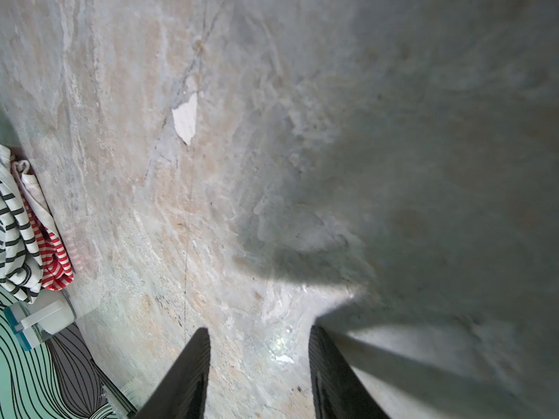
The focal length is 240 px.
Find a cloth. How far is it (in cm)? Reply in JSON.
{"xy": [59, 275], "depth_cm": 31.8}
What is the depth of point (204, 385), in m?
0.088
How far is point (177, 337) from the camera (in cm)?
18.7
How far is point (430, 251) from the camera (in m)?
0.061
